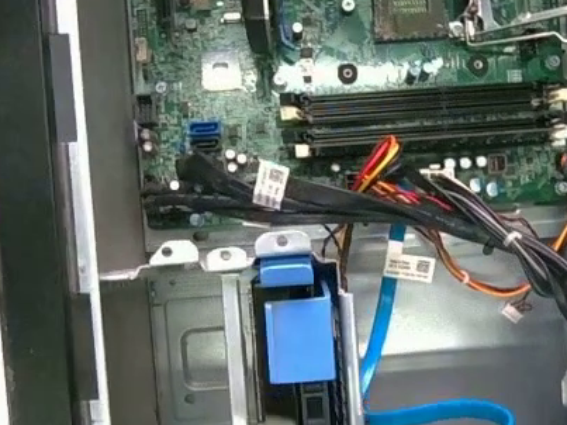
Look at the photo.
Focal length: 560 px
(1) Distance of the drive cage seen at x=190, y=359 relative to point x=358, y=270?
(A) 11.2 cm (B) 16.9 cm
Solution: (A) 11.2 cm
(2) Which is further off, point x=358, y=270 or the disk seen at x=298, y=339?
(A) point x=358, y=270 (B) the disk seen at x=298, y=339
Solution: (A) point x=358, y=270
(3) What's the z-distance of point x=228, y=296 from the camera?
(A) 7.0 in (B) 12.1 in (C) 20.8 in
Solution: (A) 7.0 in
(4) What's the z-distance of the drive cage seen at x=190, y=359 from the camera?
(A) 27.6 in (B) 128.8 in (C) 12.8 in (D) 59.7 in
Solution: (C) 12.8 in
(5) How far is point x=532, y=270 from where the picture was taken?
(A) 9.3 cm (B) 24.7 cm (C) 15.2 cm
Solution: (B) 24.7 cm
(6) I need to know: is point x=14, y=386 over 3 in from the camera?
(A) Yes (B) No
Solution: (A) Yes
